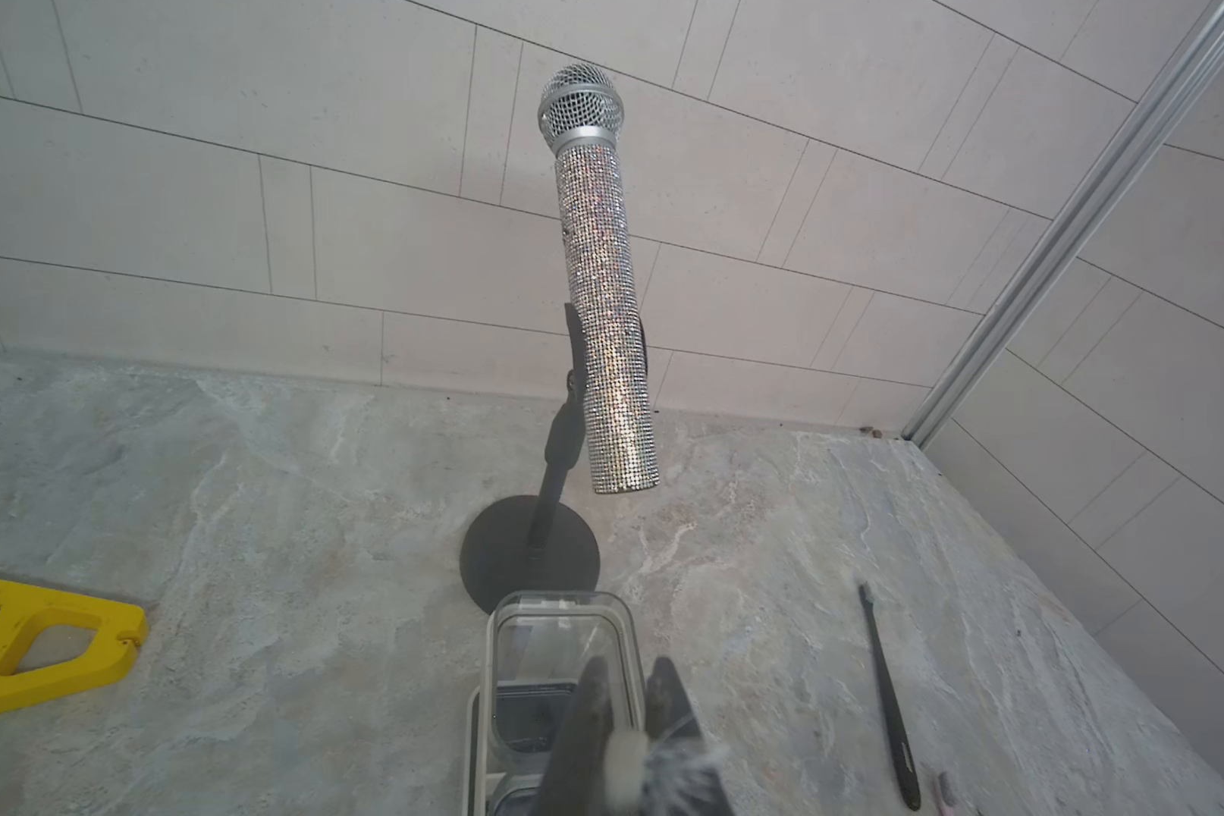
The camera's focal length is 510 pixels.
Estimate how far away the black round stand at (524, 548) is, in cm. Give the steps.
Real size ≈ 10.6 cm
Edge pixels: (460, 563), (592, 534)
Size in the image = √((592 - 460)² + (563 - 534)²) = 135 px
Distance from the camera = focal length · real size / size in the image = 510 · 10.6 / 135 = 40.0 cm
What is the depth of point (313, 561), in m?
0.363
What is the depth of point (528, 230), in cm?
49.1
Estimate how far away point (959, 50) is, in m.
0.490
